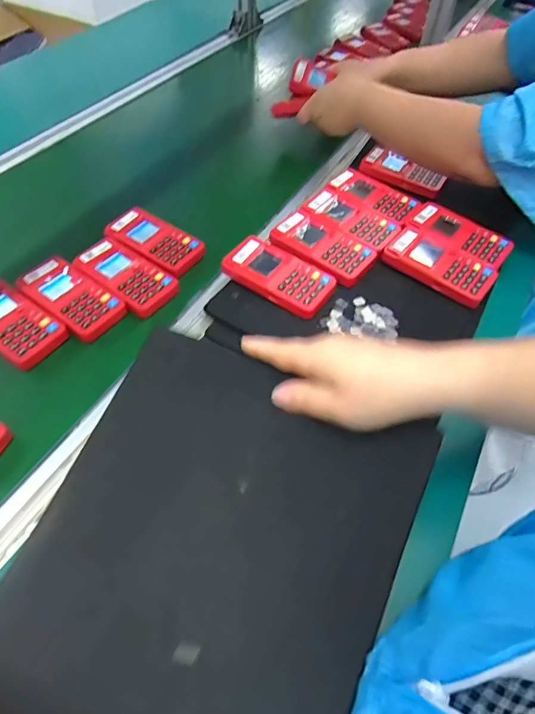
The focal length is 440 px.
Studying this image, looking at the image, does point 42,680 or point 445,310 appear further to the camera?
point 445,310

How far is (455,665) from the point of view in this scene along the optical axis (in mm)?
207

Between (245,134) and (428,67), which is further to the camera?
(245,134)

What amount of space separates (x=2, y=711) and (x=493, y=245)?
0.59 meters

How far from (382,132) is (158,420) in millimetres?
552

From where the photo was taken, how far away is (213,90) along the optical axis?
45.60 inches

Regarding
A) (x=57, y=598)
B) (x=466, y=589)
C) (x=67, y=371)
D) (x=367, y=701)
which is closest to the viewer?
(x=367, y=701)

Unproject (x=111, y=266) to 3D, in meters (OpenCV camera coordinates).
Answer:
(-0.184, -0.107, 0.523)

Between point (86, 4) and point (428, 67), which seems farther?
point (86, 4)

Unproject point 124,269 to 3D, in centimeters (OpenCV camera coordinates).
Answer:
(-16.8, -10.3, 52.2)

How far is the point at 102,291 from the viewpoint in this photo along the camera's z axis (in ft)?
1.63

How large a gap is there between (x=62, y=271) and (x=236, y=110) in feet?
2.92

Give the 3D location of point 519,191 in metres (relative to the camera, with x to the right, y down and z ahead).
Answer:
(0.281, -0.184, 0.495)

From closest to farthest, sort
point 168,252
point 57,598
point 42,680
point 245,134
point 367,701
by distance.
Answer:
1. point 367,701
2. point 42,680
3. point 57,598
4. point 168,252
5. point 245,134

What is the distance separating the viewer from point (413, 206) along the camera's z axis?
21.68 inches

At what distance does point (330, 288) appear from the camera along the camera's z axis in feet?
1.58

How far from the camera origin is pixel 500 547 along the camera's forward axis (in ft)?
0.89

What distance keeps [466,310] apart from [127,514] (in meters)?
0.39

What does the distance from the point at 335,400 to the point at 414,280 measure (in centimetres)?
26.5

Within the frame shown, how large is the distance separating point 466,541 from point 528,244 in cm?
58.8

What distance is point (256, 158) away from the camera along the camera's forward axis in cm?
133.1

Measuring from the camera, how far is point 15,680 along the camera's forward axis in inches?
11.15

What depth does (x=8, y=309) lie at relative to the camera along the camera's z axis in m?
0.48
